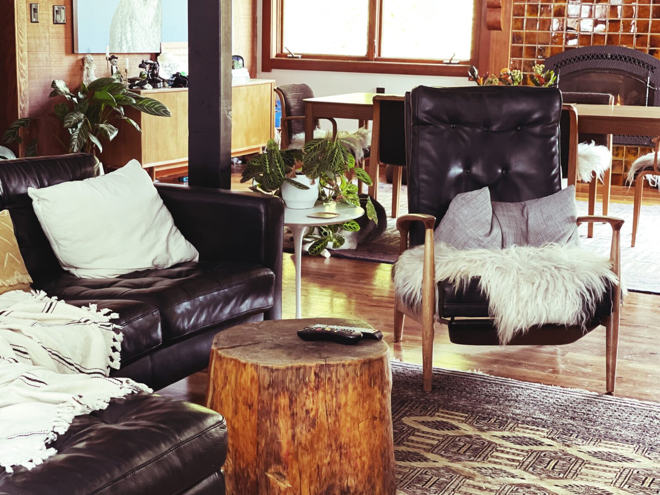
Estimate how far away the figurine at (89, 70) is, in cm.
815.4
